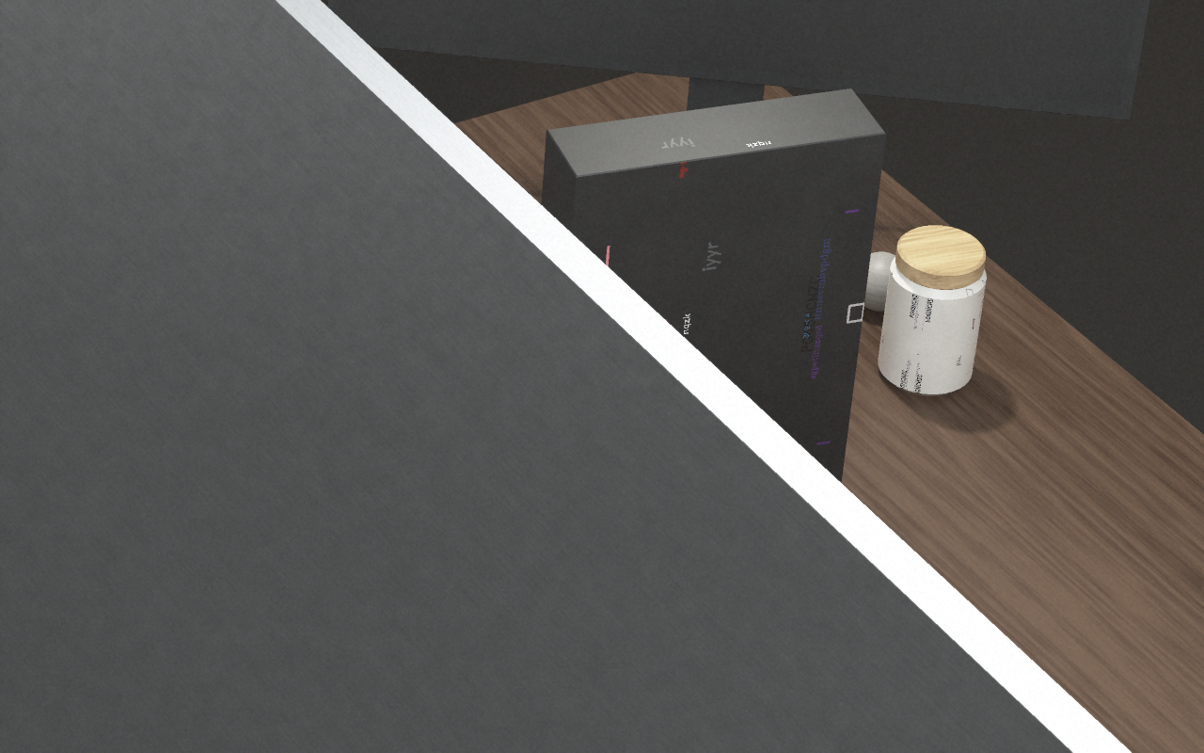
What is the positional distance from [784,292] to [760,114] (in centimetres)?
11.9

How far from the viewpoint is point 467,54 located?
2784 millimetres

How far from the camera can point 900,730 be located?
62.51 inches

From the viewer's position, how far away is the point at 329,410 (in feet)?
6.515

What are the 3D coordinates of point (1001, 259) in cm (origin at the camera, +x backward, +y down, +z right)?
(-393.9, -12.0, 41.1)

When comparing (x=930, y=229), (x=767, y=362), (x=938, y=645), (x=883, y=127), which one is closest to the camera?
(x=938, y=645)

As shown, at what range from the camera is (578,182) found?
2.346 metres

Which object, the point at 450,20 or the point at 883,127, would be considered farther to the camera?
the point at 883,127

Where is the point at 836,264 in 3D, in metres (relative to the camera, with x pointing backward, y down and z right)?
(-2.456, -0.072, 0.151)

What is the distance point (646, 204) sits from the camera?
2375mm

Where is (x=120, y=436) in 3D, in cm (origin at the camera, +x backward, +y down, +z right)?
(-224.7, 3.5, -28.2)

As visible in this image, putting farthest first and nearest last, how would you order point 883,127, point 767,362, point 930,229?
point 883,127 > point 930,229 > point 767,362

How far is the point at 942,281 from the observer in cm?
261.7

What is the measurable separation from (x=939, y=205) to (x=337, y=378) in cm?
211.3

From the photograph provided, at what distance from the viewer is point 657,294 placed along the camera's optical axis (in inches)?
95.24

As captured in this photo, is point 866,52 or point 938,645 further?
point 866,52

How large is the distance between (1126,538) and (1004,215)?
4.841ft

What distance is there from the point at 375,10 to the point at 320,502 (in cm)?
81.1

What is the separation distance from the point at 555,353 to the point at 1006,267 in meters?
2.217

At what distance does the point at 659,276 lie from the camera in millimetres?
2411

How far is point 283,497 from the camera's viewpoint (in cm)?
206.8

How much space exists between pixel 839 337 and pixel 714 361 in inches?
3.44
